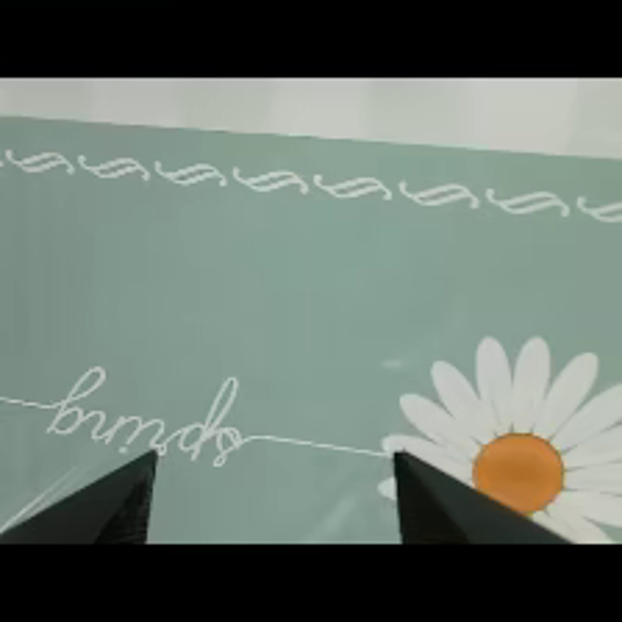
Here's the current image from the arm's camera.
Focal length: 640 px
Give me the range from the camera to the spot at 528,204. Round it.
11 inches

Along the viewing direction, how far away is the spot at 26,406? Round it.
13 inches

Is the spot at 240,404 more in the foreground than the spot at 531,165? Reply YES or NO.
NO

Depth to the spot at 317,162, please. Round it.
11 inches

